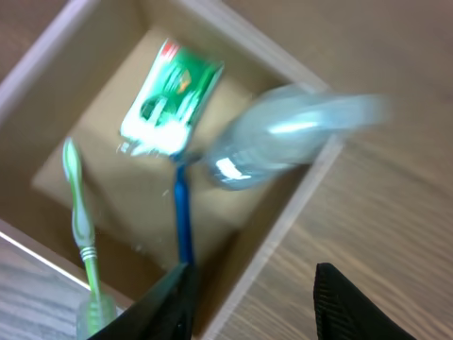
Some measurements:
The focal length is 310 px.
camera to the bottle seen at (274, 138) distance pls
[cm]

It's about 17 cm away.

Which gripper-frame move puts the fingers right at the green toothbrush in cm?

That's 8 cm to the left, 7 cm down and 5 cm forward.

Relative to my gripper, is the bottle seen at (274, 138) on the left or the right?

My answer: right.

